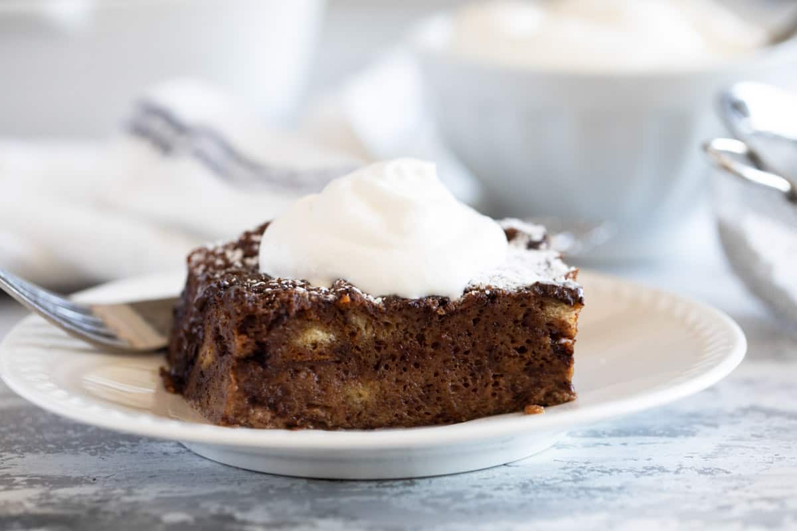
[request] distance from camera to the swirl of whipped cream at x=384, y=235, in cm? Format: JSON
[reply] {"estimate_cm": 36.7}
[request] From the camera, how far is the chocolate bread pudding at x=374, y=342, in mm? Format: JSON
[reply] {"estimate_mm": 364}
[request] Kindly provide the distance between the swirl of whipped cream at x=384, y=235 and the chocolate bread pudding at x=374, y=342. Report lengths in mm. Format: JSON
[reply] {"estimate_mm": 26}
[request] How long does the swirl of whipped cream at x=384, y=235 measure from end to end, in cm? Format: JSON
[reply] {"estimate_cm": 5.9}
